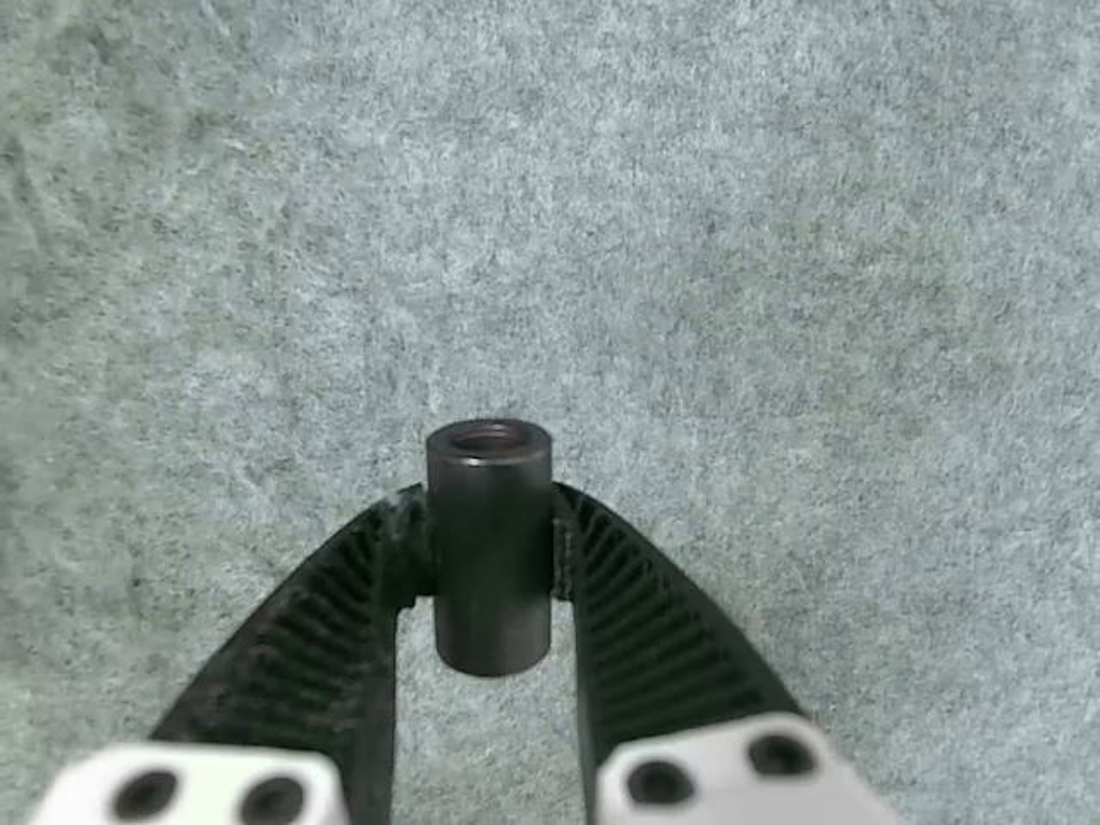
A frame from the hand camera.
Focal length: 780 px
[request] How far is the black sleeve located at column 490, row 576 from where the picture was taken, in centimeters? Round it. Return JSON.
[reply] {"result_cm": 13}
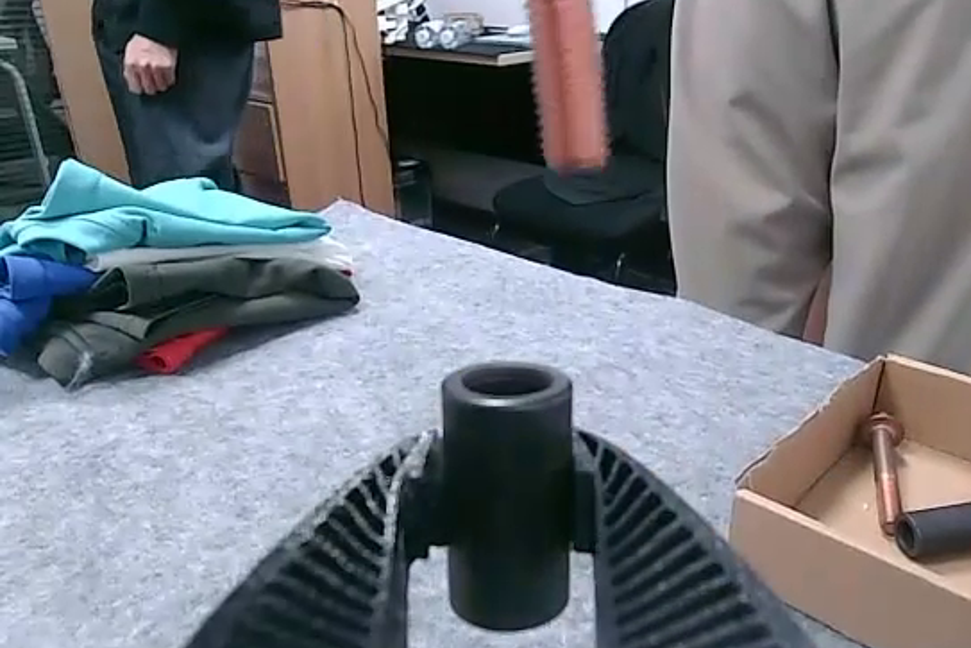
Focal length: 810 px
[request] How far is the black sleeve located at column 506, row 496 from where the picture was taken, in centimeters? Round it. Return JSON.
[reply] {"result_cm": 12}
